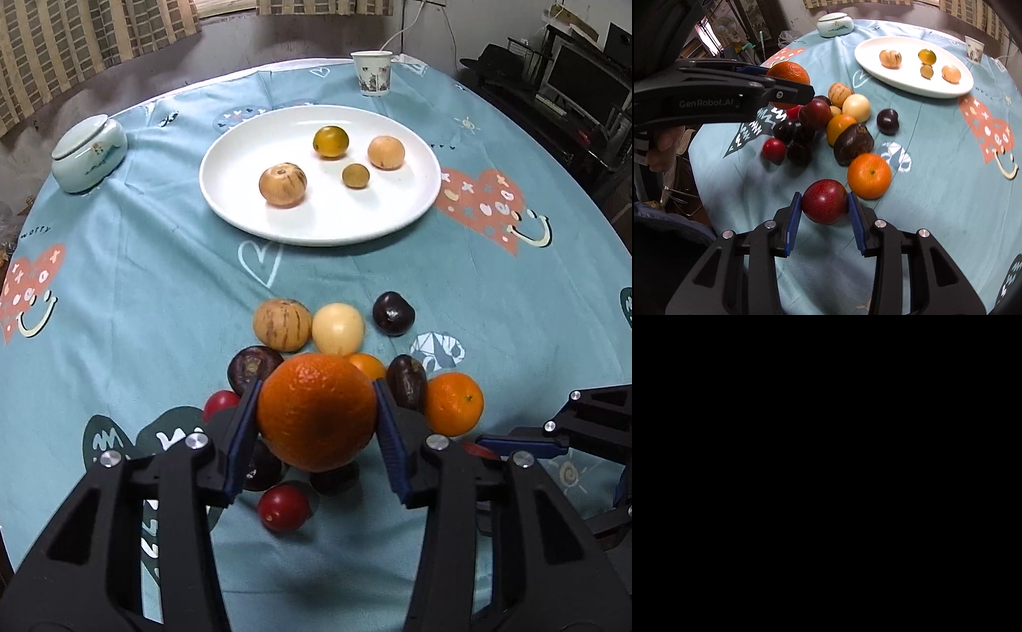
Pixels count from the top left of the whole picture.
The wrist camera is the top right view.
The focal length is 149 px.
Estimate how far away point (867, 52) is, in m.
0.259
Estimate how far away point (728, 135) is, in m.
0.273
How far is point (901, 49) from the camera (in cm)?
25.9
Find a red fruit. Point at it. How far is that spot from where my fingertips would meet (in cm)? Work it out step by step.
Where the fingertips would meet: at (827, 199), depth ≈ 12.9 cm
Red fruit: at (824, 201), depth ≈ 10.1 cm
Ahead = object depth − fingertip depth = 10.1 − 12.9 = -2.8 cm
Right of the fingertips ≈ -0.2 cm
Down from the fingertips ≈ -0.6 cm
Total distance = √(ahead² + right² + down²) = √((-2.8)² + (-0.2)² + (-0.6)²) = 2.9 cm
